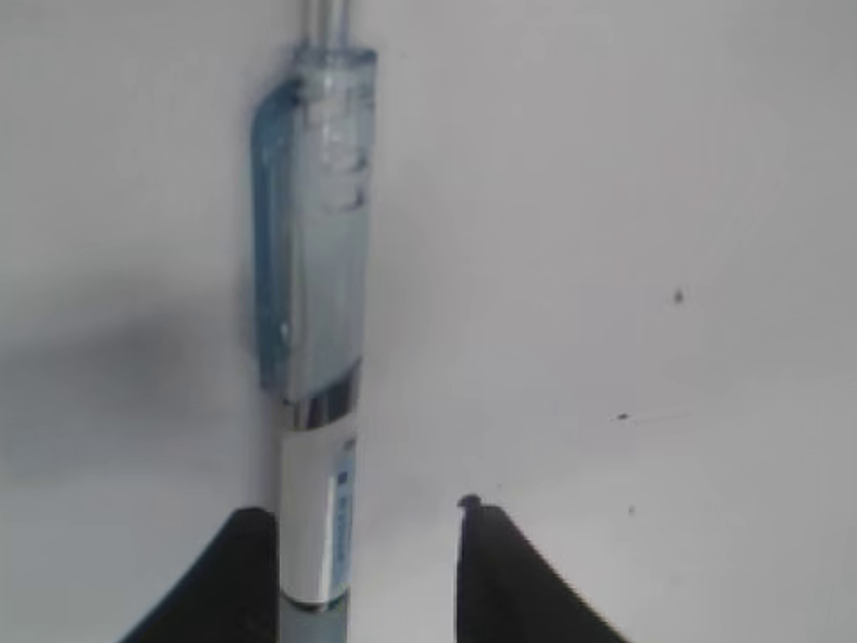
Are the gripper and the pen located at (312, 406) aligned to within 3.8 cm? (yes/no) yes
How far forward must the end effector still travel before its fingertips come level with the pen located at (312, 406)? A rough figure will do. Roughly 1 cm ahead of the tips.
